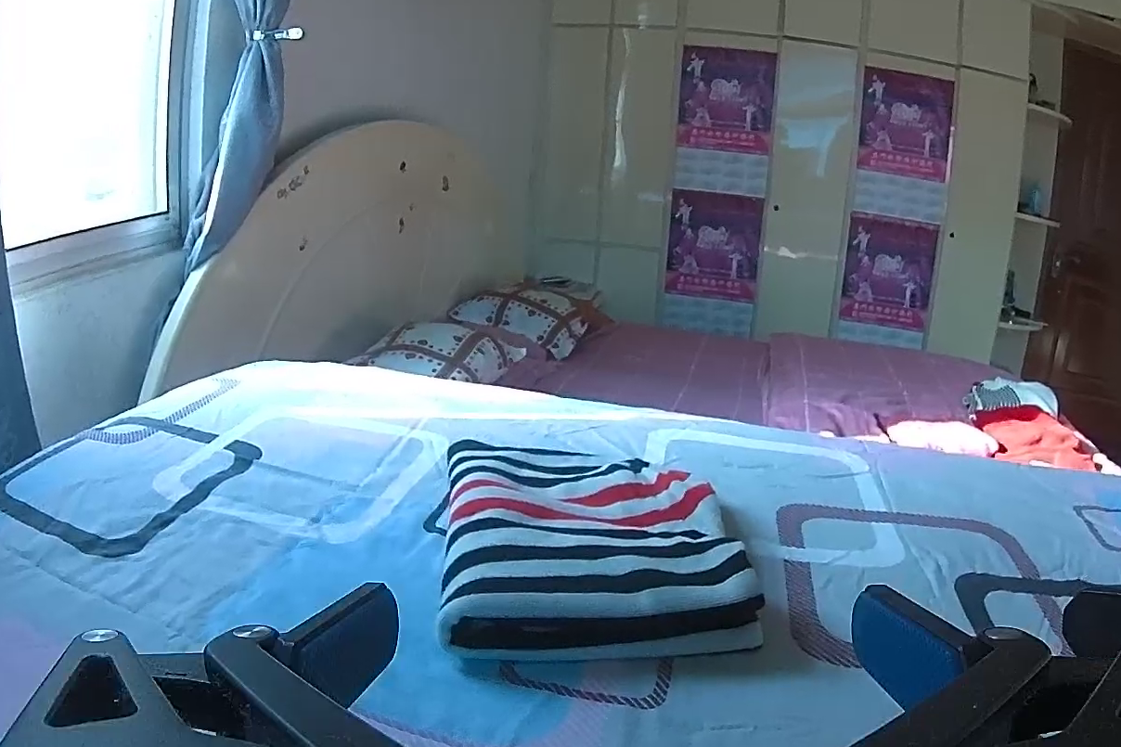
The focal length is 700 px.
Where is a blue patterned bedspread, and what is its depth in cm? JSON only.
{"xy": [211, 488], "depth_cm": 62.9}
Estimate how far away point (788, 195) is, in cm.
275.9
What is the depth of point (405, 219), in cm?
184.9
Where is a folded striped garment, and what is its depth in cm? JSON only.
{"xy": [596, 558], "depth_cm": 49.1}
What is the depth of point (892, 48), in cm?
243.2
